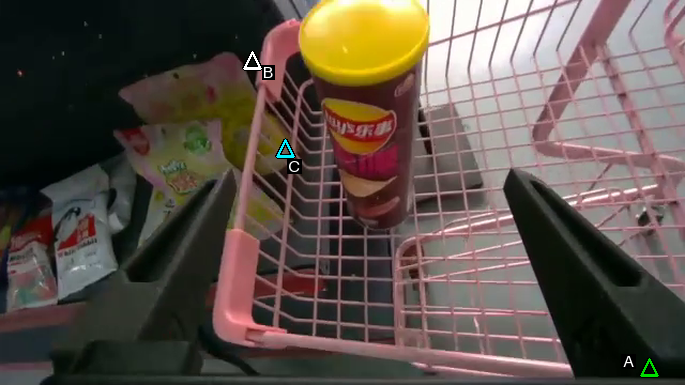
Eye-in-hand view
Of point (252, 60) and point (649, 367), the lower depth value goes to point (649, 367).
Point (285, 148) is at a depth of 49.6cm.
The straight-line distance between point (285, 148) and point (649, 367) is 46.1cm.
